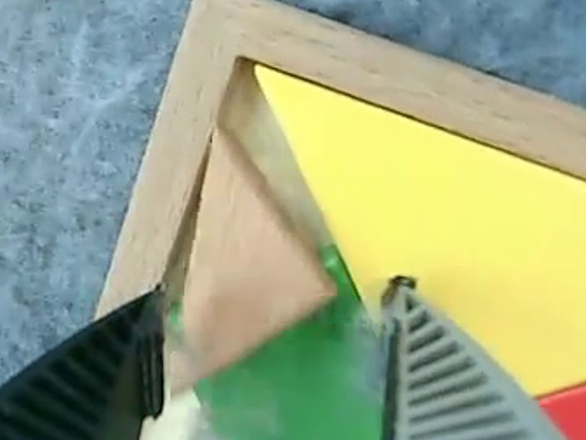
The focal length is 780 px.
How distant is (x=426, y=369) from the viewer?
10.7 centimetres

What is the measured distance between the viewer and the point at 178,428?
0.509 ft

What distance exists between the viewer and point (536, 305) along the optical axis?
0.429ft

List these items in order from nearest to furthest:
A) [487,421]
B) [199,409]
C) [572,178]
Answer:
1. [487,421]
2. [572,178]
3. [199,409]

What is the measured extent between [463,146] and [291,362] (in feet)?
0.155

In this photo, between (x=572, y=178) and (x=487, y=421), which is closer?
(x=487, y=421)

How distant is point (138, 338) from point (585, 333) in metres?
0.070

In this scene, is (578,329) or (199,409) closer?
(578,329)

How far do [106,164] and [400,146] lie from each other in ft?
0.182

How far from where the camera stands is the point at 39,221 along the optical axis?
0.495 feet

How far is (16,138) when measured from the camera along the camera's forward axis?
0.481 ft

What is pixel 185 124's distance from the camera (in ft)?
0.434

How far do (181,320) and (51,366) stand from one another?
0.125ft

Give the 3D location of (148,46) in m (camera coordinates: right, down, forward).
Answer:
(-0.026, -0.031, 0.138)

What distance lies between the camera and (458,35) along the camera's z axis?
131 mm

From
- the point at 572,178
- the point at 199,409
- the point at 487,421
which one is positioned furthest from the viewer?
the point at 199,409

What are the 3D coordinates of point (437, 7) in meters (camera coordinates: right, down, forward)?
(0.023, -0.035, 0.130)

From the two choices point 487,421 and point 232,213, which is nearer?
point 487,421

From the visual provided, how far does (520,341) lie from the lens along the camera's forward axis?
13.3 cm

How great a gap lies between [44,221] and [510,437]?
0.313 feet

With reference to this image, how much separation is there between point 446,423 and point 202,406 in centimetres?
6.0

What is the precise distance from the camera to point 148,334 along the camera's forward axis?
11.6 cm

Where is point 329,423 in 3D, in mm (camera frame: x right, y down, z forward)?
(6, 36, 141)
